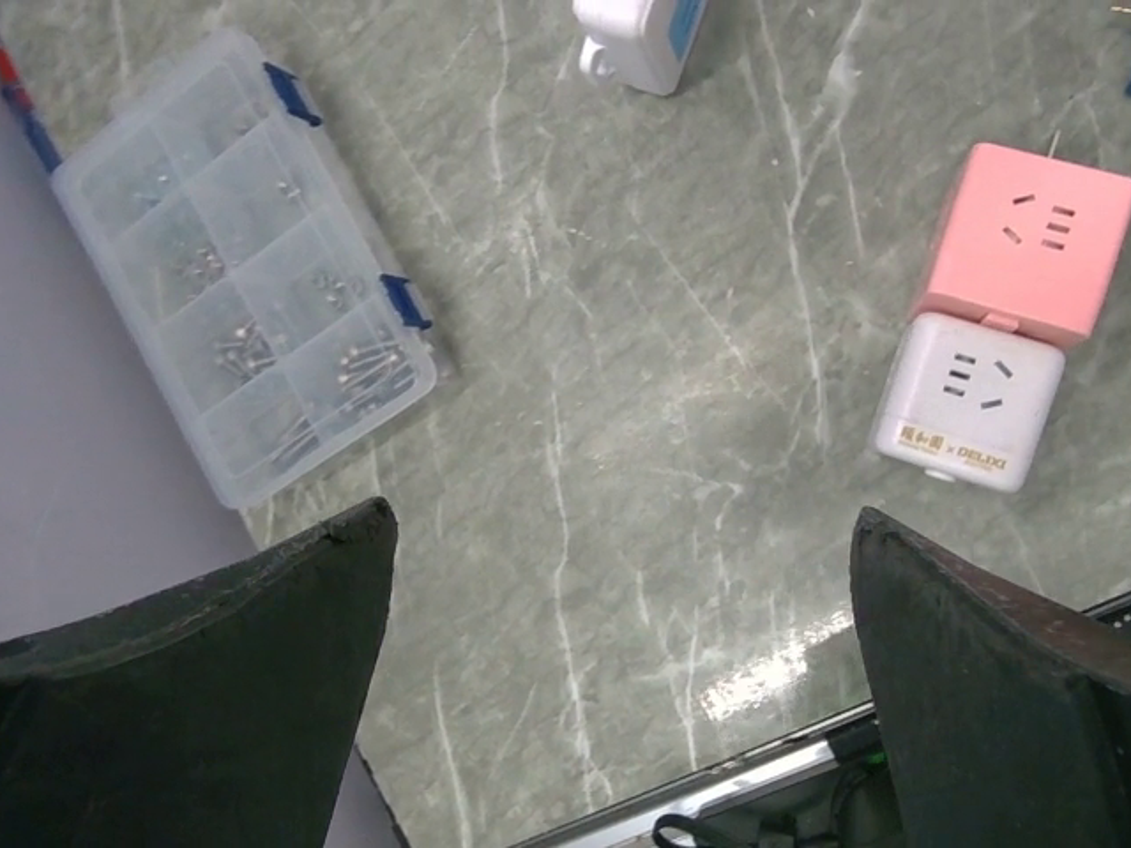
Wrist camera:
Width of the plug at (x=976, y=375) please.
[A] 6 cm [B] 4 cm

A

What depth does the camera see the plug at (x=976, y=375) at?
[A] 53 cm [B] 15 cm [C] 98 cm [D] 28 cm

D

